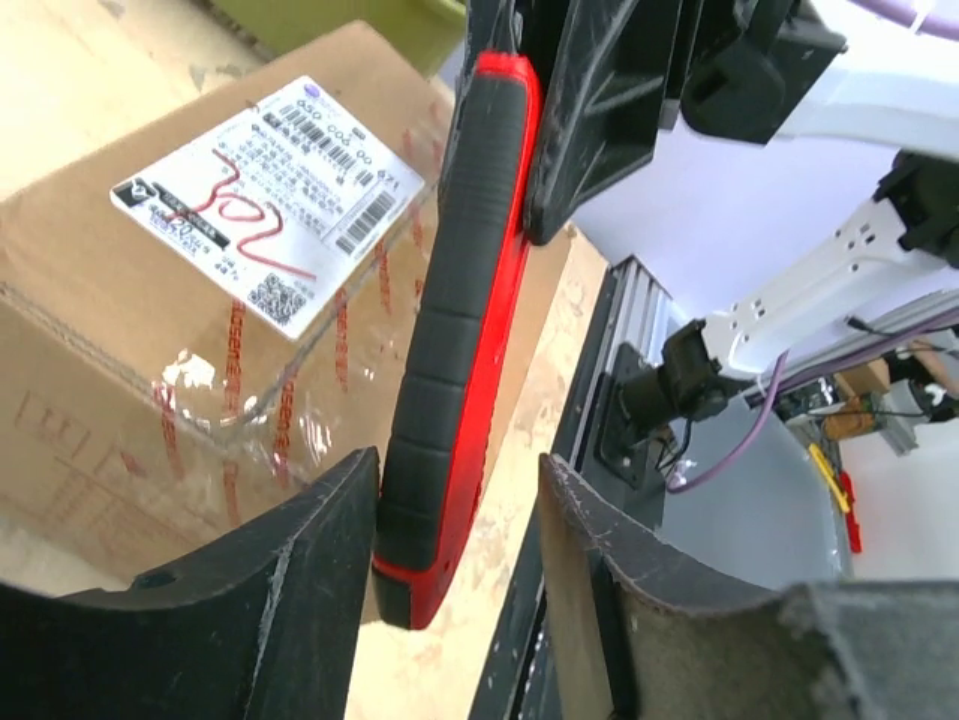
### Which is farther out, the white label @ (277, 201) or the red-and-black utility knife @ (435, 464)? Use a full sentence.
Comparing the red-and-black utility knife @ (435, 464) and the white label @ (277, 201), the more distant object is the white label.

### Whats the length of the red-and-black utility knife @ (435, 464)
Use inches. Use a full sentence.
Measured along its longest side, the red-and-black utility knife @ (435, 464) is about 5.8 in.

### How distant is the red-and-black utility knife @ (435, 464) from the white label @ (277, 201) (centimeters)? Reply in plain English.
Straight-line distance, the white label @ (277, 201) to the red-and-black utility knife @ (435, 464): 14.8 cm.

